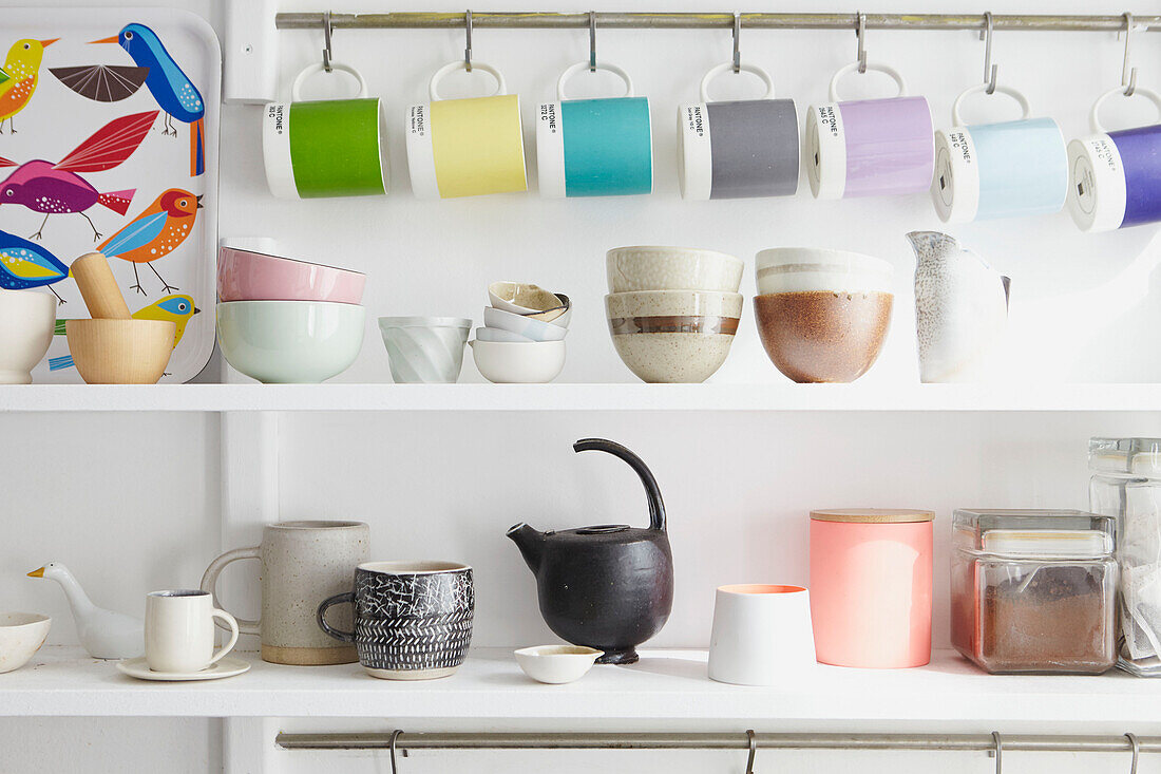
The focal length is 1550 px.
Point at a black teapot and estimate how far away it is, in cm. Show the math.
Pixel: (605, 573)
Edges: (601, 661), (610, 440)
Size in pixels = sqrt((610 - 601)**2 + (661 - 440)**2) = 221 px
Real size ~ 18.0 cm
Depth = focal length * real size / size in pixels = 1550 * 18.0 / 221 = 126.2 cm
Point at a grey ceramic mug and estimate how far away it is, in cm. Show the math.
Pixel: (299, 587)
Edges: (278, 662), (317, 521)
Size in pixels = sqrt((317 - 278)**2 + (662 - 521)**2) = 146 px
Real size ~ 12.2 cm
Depth = focal length * real size / size in pixels = 1550 * 12.2 / 146 = 129.5 cm
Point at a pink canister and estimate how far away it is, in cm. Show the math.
Pixel: (871, 587)
Edges: (868, 508), (874, 667)
Size in pixels = sqrt((874 - 868)**2 + (667 - 508)**2) = 159 px
Real size ~ 13.1 cm
Depth = focal length * real size / size in pixels = 1550 * 13.1 / 159 = 127.7 cm
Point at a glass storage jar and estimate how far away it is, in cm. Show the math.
Pixel: (1033, 590)
Edges: (952, 524), (1116, 649)
Size in pixels = sqrt((1116 - 952)**2 + (649 - 524)**2) = 206 px
Real size ~ 16.6 cm
Depth = focal length * real size / size in pixels = 1550 * 16.6 / 206 = 124.9 cm
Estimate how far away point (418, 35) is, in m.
1.379
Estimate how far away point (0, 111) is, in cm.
136.5
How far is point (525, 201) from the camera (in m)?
1.378
